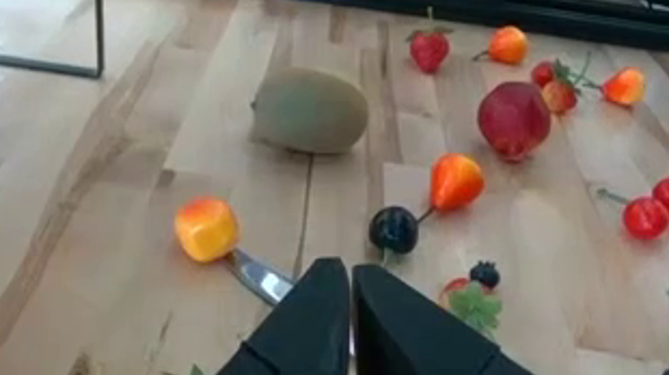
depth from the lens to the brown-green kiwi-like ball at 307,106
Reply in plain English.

423 mm or so.

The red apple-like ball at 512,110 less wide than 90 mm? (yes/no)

yes

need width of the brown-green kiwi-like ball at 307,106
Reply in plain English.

Best guess: 48 mm.

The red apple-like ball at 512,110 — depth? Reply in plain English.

It's about 451 mm away.

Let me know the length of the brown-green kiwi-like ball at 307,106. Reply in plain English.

71 mm.

